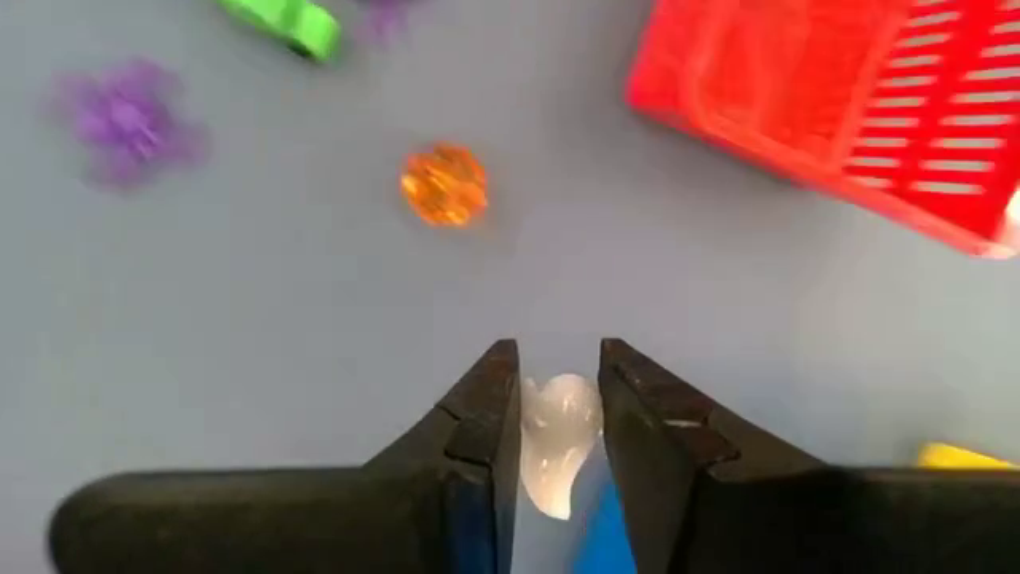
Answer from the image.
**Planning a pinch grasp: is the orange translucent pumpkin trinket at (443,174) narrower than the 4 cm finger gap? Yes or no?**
yes

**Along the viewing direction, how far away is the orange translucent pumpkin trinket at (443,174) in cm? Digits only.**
14.4

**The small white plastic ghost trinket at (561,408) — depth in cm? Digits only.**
9.6

